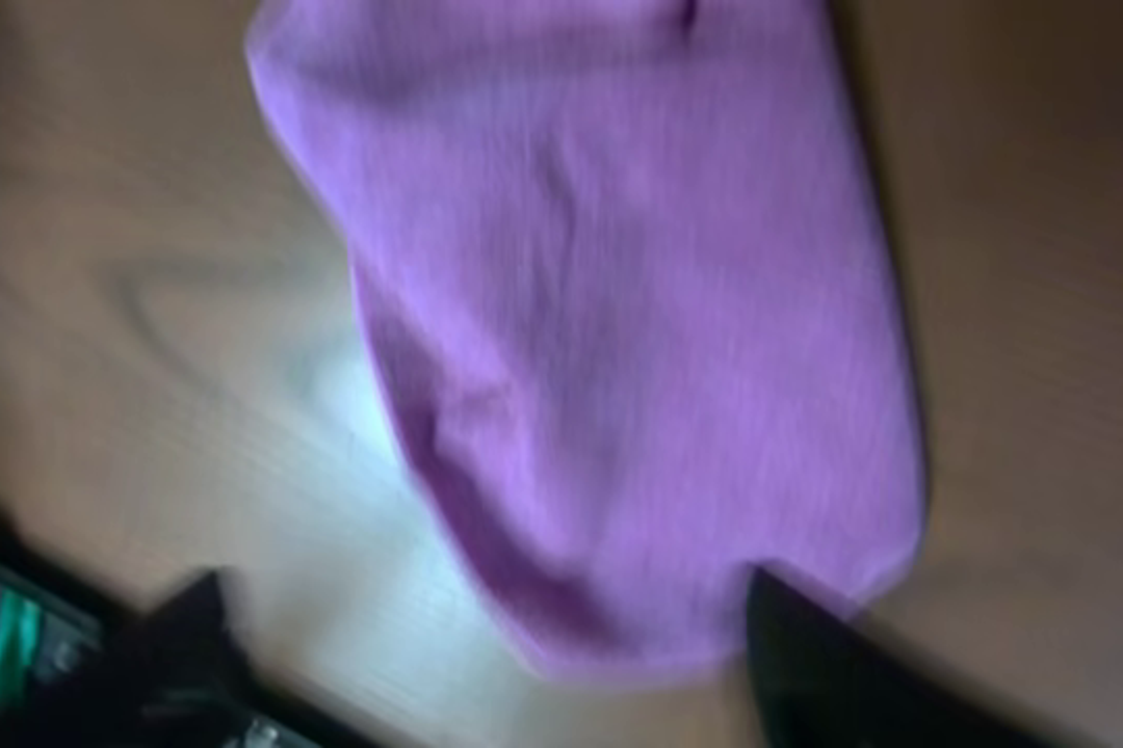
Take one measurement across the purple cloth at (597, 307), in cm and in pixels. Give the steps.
Actual size ≈ 16.6 cm
Opposite edges: (376, 365), (879, 234)
Apparent size = √((879 - 376)² + (365 - 234)²) = 520 px
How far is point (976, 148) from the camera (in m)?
0.195
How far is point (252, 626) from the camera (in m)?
0.327
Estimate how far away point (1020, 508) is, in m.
0.213
